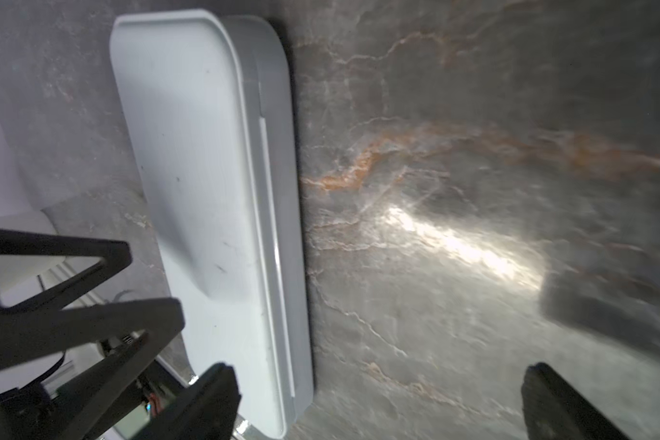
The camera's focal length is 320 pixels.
[request] The pencil case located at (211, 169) is the target. How far do I shift sideways and vertically to align?
[reply] I'd say 0.065 metres left and 0.042 metres up.
[request] What's the range from the camera to the pencil case?
[reply] 0.127 metres, roughly.
